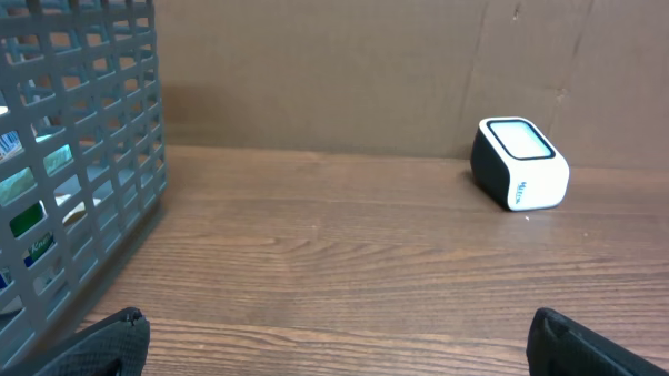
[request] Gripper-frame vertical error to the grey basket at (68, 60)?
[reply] up: 5.2 centimetres
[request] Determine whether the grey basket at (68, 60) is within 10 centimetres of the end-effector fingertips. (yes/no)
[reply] no
